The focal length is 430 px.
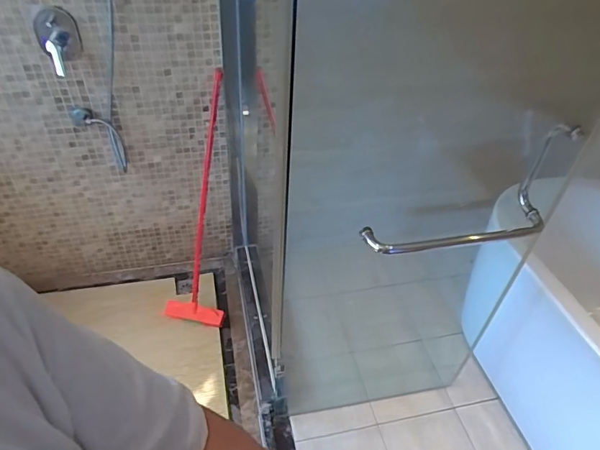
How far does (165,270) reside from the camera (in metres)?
1.703

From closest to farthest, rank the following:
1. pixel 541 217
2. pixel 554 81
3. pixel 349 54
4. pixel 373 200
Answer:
pixel 541 217
pixel 349 54
pixel 554 81
pixel 373 200

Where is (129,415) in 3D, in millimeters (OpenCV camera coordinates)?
(-117, 131, 299)

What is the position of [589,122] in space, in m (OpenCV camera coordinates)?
(0.954, -0.338, 1.431)

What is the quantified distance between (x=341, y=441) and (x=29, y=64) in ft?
4.510

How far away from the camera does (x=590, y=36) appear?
1289mm

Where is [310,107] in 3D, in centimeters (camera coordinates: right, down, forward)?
(3.2, -35.9, 132.7)

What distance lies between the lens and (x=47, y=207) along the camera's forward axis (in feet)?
4.643

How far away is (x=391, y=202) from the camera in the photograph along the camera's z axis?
164.4 cm

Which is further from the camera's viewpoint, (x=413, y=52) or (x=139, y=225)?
(x=139, y=225)

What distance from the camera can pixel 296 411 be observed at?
138.8cm

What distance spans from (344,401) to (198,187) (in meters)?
0.865

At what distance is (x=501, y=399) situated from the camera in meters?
1.423

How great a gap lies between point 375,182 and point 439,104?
36.2 cm

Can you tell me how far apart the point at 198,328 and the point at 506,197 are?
43.80 inches

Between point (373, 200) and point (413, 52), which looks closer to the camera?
point (413, 52)

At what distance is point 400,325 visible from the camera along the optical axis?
1621mm

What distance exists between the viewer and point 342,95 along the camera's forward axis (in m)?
1.282

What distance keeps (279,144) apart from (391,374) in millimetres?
873

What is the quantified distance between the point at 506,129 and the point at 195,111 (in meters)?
1.047

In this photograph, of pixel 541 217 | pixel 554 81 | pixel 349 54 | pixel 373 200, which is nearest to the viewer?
pixel 541 217

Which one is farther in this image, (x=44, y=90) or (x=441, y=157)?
(x=441, y=157)

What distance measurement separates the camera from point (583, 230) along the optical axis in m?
1.508
